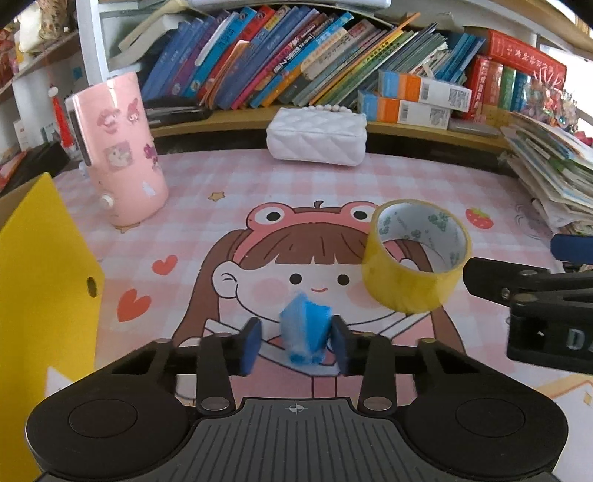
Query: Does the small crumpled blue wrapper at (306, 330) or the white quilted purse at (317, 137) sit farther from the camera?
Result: the white quilted purse
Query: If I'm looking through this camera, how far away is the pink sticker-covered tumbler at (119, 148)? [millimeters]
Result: about 213 millimeters
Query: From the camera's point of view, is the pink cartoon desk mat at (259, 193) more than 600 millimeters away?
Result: no
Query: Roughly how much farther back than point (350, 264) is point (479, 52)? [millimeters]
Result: about 82 millimeters
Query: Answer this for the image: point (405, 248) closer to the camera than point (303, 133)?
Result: yes
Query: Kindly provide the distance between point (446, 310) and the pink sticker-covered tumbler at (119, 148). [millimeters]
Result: about 323 millimeters
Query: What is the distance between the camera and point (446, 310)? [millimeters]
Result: about 188 millimeters
